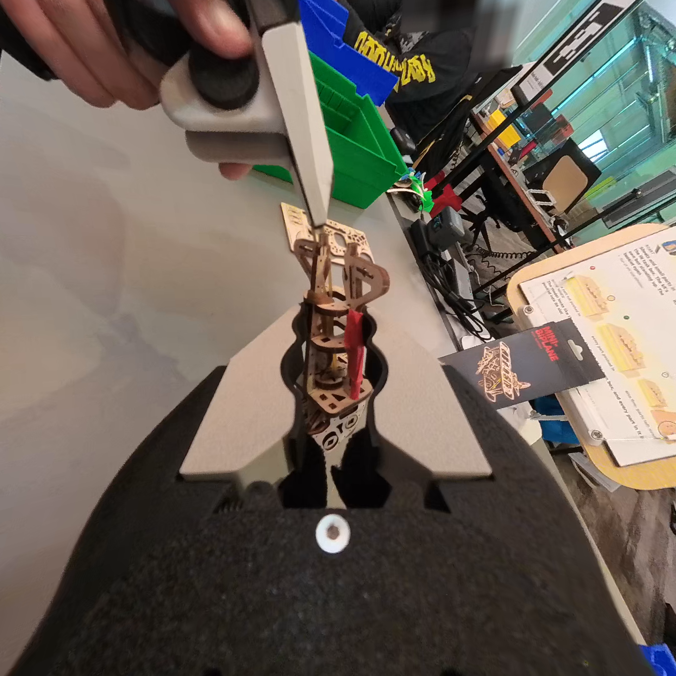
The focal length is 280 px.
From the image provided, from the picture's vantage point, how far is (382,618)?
41 millimetres

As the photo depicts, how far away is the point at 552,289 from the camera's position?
449 millimetres

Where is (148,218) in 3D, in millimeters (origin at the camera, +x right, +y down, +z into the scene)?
(-188, -118, 280)

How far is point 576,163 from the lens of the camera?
6.175ft

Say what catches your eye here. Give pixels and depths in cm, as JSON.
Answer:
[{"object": "green bin", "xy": [355, 153], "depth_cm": 42.4}, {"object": "bench", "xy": [110, 256], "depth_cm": 24.4}, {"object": "wooden model", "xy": [335, 351], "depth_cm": 13.1}]

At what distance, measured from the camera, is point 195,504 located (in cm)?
5.8

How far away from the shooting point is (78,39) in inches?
4.42

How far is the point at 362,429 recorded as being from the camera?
0.311 metres

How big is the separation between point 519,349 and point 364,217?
13.92 inches

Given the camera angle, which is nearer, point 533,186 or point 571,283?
point 571,283

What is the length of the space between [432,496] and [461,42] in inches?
54.91

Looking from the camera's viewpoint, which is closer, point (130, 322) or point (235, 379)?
point (235, 379)

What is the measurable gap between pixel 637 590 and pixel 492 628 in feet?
10.006

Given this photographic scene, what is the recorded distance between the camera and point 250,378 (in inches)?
3.51

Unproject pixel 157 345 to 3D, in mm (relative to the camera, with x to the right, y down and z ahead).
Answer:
(-149, 7, 235)

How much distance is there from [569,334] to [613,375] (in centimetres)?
7.7

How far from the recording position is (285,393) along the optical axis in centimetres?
8.4

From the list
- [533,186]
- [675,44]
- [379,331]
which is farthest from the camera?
[675,44]
